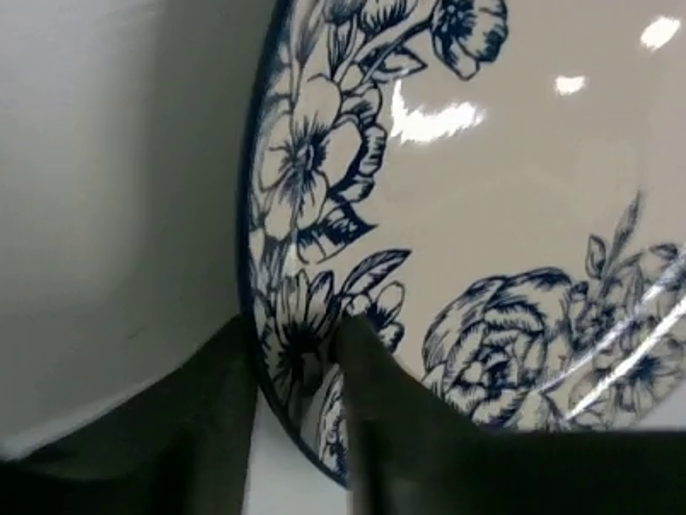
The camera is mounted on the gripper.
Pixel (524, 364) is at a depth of 181 mm.
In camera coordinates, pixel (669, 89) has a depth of 161 mm.
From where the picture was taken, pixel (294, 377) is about 134 mm away.
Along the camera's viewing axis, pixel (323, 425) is 145 mm out.
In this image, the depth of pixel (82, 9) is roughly 98 mm.
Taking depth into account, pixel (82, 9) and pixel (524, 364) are 137 mm apart.
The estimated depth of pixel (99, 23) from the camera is 101 mm.
